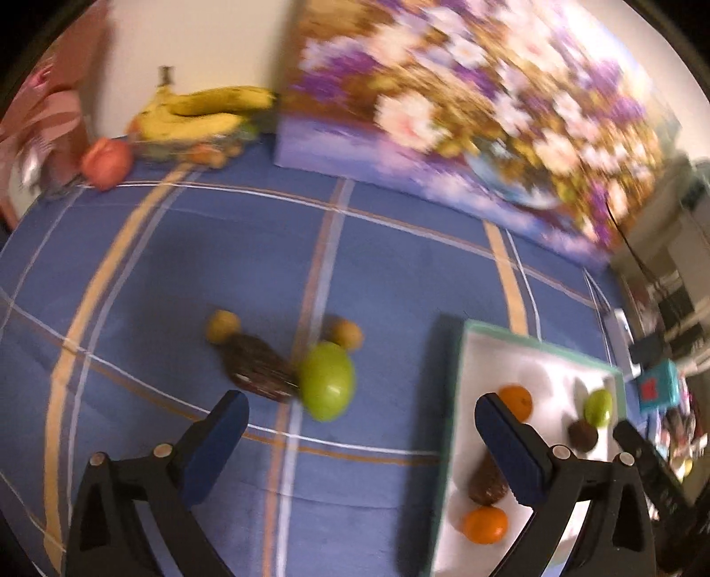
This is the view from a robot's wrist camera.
the green fruit at (326, 373) size along longest axis ... 5 cm.
distance between the dark brown fruit at (489, 488) and the yellow fruit at (222, 323) ... 23 cm.
the green fruit at (326, 373)_width ... 4 cm.
real distance the green fruit at (326, 373) to the tray at (494, 357) ... 16 cm.
